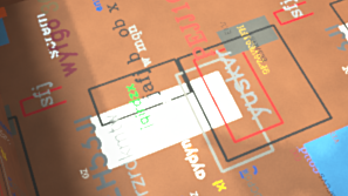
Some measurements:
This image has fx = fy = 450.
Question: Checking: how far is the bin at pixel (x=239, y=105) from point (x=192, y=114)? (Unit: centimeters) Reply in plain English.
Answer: The Euclidean distance from the bin at pixel (x=239, y=105) to point (x=192, y=114) measures 3.0 centimeters.

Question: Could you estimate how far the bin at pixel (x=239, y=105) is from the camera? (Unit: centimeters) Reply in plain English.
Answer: The bin at pixel (x=239, y=105) lies at roughly 27.7 centimeters from the camera.

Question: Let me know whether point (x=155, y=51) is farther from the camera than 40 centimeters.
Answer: No.

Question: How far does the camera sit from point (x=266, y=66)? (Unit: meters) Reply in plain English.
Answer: From the viewpoint of this photo, point (x=266, y=66) is 0.289 meters away.

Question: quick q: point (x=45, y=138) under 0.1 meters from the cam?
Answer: No.

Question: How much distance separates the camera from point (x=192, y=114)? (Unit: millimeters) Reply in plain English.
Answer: The distance between the lens and point (x=192, y=114) is 274 millimeters.

